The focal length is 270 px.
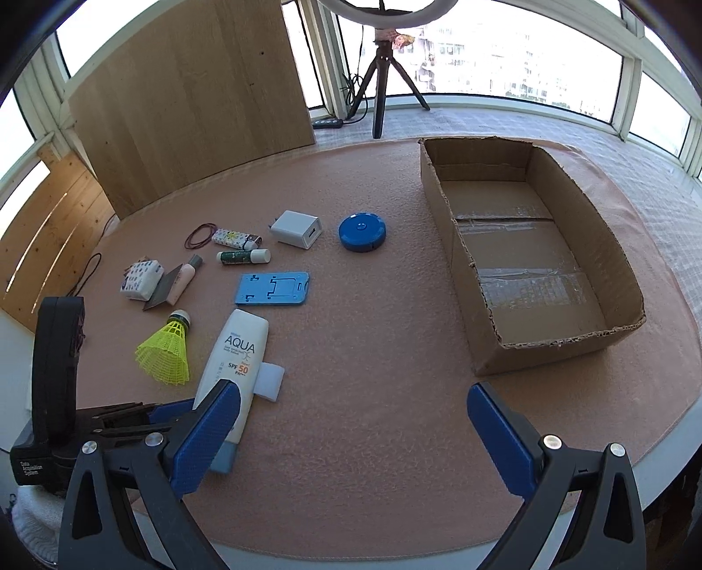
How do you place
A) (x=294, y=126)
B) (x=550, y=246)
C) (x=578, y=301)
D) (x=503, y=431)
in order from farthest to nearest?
(x=294, y=126)
(x=550, y=246)
(x=578, y=301)
(x=503, y=431)

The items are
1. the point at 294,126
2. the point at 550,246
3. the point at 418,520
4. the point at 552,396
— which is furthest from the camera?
the point at 294,126

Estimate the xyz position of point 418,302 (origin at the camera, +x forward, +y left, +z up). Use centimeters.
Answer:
(23.4, -5.9, 0.2)

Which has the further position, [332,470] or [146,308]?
[146,308]

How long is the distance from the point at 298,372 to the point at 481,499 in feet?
0.592

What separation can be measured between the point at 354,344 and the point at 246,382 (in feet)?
0.316

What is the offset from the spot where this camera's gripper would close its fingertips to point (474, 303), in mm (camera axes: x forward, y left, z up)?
(45, -83, 38)

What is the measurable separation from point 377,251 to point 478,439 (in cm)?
19.7

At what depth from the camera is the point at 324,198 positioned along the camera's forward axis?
33.3 centimetres

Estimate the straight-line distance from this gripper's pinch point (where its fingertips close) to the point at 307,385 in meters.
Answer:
0.096

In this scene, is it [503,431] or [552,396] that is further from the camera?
[552,396]

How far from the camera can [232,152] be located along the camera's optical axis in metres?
0.428

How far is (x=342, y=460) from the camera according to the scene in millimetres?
178

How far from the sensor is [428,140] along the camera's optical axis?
26.6cm

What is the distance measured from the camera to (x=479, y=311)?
16.6 cm

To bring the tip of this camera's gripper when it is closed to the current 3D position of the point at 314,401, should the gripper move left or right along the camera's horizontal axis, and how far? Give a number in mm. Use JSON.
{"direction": "left", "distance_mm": 31}

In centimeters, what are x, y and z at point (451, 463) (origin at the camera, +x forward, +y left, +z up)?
(16.3, -7.2, -11.5)

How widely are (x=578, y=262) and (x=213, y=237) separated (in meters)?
0.449

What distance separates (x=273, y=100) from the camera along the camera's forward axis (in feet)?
1.182

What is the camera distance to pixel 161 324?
0.275 metres

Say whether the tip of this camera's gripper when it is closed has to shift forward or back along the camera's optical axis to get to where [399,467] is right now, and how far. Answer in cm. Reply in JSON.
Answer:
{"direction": "forward", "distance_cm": 3.9}

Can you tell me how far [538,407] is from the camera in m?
0.167

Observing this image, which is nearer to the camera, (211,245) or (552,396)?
(552,396)

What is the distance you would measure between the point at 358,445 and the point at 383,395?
43 millimetres

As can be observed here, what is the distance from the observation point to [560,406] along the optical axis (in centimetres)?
16.2

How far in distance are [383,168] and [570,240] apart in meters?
0.267

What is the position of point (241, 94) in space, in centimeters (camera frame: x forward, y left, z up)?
(34.1, 19.6, 37.2)
